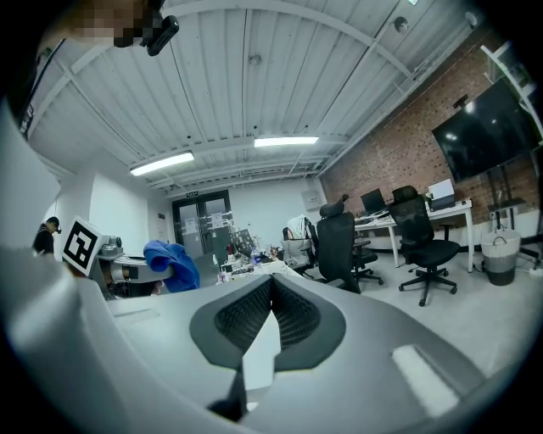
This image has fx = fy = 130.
Q1. Give me the difference in range between the spot at pixel (221, 192) and the spot at pixel (154, 160), the first being farther. Give it in m. A rough figure will do. Answer in a sentence.
A1. It's 2.4 meters deeper.

Q2. The spot at pixel (180, 243): how much farther than the spot at pixel (249, 133) in m? A rough figure will do. Answer in a sentence.
A2. That's about 1.3 meters.

Q3. quick check: the spot at pixel (323, 120) or the spot at pixel (260, 166) closer to cam? Answer in a sentence.
A3. That's the spot at pixel (323, 120).

